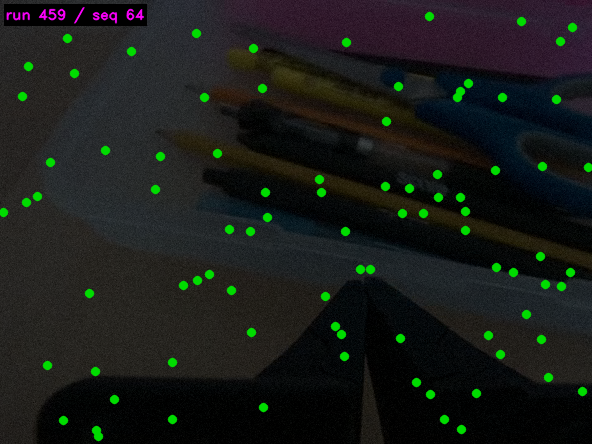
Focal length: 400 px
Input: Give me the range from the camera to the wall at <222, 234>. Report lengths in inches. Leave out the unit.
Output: 4.9
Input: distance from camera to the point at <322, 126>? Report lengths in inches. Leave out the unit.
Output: 6.0
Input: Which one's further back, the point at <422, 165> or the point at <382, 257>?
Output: point at <422, 165>
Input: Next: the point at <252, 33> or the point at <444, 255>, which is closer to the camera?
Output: point at <444, 255>
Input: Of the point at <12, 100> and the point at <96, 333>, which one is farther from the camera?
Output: point at <12, 100>
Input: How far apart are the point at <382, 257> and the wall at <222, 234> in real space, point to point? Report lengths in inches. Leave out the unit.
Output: 2.0
